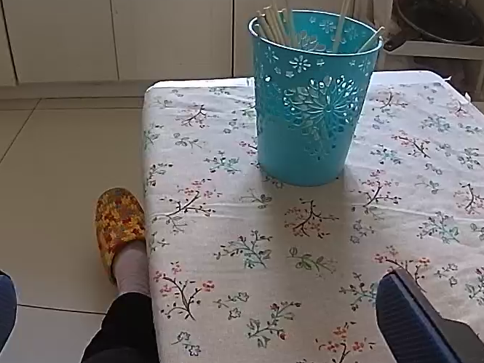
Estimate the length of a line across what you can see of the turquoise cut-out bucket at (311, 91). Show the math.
Physical span ≈ 11.2 cm
Opposite edges: (255, 101), (365, 93)
Span in the image = √((365 - 255)² + (101 - 93)²) = 110 px
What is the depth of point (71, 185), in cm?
114.6
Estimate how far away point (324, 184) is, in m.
0.479
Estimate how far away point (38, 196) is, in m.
1.114
